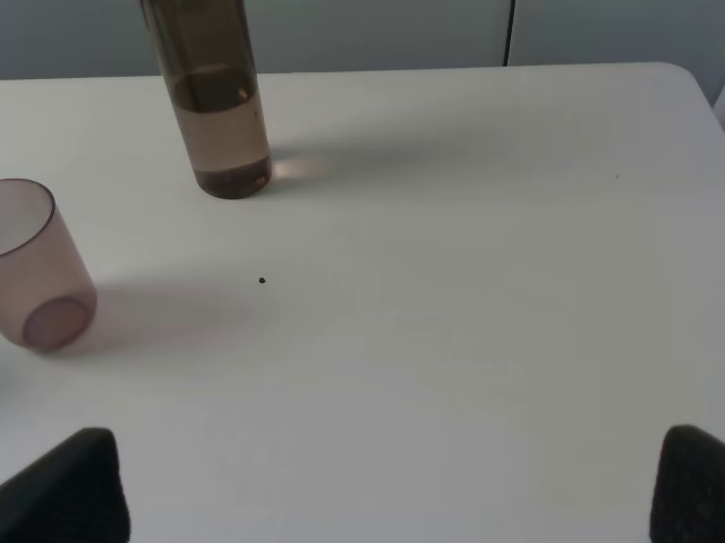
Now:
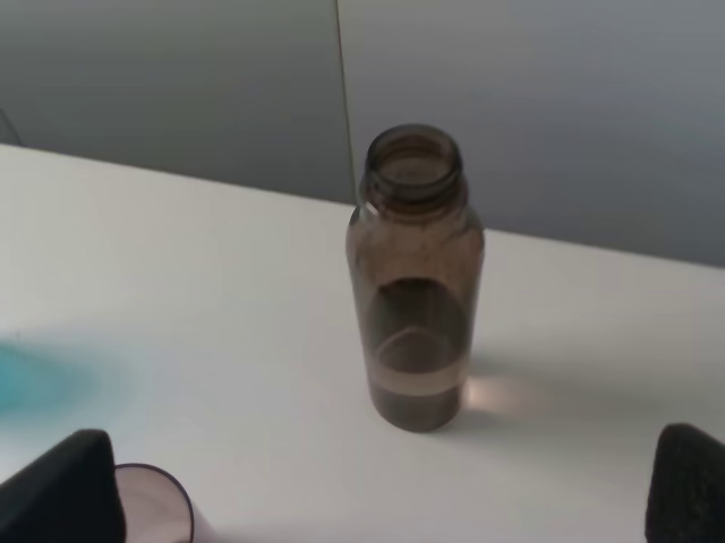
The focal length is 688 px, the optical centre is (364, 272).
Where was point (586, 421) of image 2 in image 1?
[367, 167]
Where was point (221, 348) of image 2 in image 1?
[63, 181]
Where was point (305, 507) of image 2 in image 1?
[155, 254]
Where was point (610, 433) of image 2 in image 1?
[385, 170]
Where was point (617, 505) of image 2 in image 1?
[396, 205]
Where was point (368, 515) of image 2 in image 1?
[208, 248]
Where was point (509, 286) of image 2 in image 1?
[299, 108]
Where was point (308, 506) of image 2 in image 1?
[158, 253]
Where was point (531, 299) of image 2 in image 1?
[318, 111]
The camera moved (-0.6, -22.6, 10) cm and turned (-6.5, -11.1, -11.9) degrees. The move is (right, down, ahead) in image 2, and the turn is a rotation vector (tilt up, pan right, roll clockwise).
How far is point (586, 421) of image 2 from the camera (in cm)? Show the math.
In image 1: (367, 167)
Lens distortion: small
With the camera's turn undone = (367, 167) rotated by (6.5, 11.1, 11.9) degrees = (534, 100)
Parallax in y = 100 - 421 = -321 px
Pixels from centre = 100 - 272 = -172 px
Depth = (focal length × move down - pixels from centre × move ahead) / parallax = (688 × (-22.6) - (-172) × 10) / (-321) = (-15548.8 - (-1720)) / (-321) = -13828.8 / (-321) = 43.1 cm
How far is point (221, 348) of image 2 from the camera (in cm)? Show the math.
In image 1: (63, 181)
Lens distortion: small
With the camera's turn undone = (63, 181) rotated by (6.5, 11.1, 11.9) degrees = (237, 63)
Parallax in y = 63 - 348 = -285 px
Pixels from centre = 63 - 272 = -209 px
Depth = (focal length × move down - pixels from centre × move ahead) / parallax = (688 × (-22.6) - (-209) × 10) / (-285) = (-15548.8 - (-2090)) / (-285) = -13458.8 / (-285) = 47.2 cm
